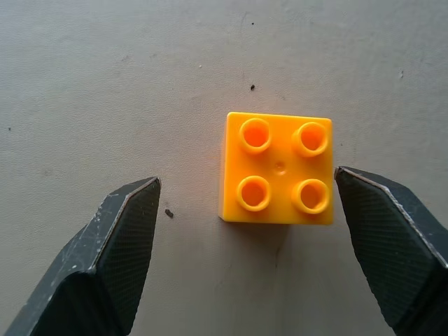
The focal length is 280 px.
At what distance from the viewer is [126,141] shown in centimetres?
11.8

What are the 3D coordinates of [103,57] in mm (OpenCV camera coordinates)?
(-55, -50, 124)

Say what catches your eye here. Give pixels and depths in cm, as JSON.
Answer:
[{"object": "yellow cube", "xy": [278, 168], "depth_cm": 9.0}]

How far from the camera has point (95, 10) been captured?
12.8 centimetres

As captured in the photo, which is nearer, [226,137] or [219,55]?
[226,137]

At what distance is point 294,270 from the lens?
0.112 m

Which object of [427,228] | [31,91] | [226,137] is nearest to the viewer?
[427,228]

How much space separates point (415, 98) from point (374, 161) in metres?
0.040

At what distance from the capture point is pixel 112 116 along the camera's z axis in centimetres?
11.9

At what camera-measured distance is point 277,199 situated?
89 mm

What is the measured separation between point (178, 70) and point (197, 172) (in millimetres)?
48

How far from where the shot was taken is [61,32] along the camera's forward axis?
0.125 m

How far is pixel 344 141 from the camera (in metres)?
0.125

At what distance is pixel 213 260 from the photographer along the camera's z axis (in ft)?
0.365

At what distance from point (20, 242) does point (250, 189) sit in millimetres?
95

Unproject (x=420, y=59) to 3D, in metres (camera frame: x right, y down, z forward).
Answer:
(0.098, -0.055, 0.136)

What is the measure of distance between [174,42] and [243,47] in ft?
0.105

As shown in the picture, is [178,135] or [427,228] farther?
[178,135]
